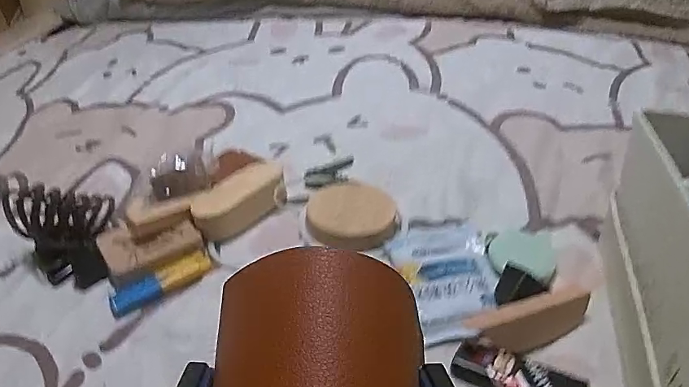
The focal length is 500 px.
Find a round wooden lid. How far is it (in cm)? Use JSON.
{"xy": [350, 215], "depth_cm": 36.1}
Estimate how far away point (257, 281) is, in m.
0.11
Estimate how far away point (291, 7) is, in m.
0.80
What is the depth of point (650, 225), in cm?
23.8
